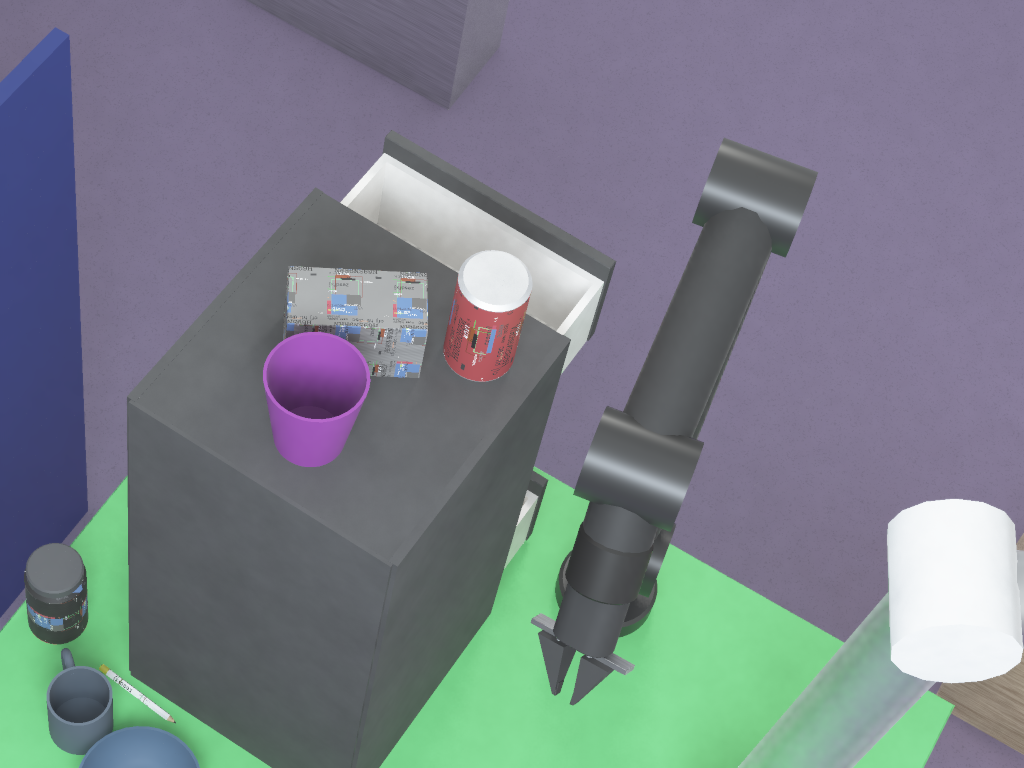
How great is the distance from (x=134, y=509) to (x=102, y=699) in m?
0.36

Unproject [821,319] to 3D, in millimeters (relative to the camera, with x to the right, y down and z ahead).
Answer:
(534, -111, 3853)

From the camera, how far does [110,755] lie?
7.803ft

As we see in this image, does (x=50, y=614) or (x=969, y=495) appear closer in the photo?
(x=50, y=614)

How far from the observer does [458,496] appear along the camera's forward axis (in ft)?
6.57

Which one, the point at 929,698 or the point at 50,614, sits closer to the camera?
the point at 50,614

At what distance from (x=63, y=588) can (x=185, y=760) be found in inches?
8.85

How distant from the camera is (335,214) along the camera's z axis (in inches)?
83.49

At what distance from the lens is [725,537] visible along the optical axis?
141.40 inches

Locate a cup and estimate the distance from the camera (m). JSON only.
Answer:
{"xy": [314, 392], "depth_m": 1.984}

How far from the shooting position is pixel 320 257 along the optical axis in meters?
2.09

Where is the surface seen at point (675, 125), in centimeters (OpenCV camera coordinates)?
(29.6, -46.8, 404.2)

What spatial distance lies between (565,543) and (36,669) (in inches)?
24.48

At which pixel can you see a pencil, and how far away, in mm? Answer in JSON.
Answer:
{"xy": [136, 693], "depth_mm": 2434}

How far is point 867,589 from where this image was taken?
3577mm

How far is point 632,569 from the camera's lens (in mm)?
2049

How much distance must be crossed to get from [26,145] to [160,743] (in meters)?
0.71

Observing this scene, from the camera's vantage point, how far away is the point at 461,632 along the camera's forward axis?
2438mm

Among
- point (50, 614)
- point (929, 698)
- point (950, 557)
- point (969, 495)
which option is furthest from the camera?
point (969, 495)
